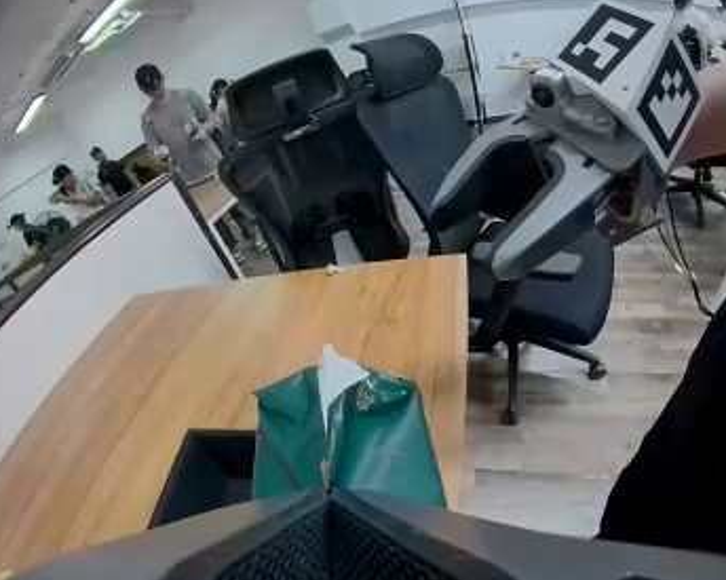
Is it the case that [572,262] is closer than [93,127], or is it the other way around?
[572,262]

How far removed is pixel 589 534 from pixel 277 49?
192.45 inches

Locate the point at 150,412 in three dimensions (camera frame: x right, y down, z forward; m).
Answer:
(-0.372, 0.211, 0.459)

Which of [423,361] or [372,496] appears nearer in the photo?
[372,496]

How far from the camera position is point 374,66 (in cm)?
73.9

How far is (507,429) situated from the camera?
3.329 feet

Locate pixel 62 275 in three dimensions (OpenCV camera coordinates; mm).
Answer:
(-860, -69, 692)

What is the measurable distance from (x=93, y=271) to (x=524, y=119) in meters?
1.106

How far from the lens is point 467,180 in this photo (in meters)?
0.243

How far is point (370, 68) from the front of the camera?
2.443 feet

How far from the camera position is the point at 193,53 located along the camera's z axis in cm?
343.6

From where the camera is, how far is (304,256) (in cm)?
117.0

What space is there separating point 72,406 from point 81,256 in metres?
0.474

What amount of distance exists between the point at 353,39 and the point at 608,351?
4.003 metres

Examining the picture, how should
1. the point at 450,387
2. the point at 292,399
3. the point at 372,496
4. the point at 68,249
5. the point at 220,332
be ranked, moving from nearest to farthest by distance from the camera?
1. the point at 372,496
2. the point at 292,399
3. the point at 450,387
4. the point at 220,332
5. the point at 68,249

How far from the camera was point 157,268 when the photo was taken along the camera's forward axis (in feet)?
3.340

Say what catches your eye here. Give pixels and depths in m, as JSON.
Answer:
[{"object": "box", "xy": [199, 475], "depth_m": 0.276}, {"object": "pack", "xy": [355, 439], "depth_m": 0.124}]

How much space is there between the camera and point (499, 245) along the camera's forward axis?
0.651ft
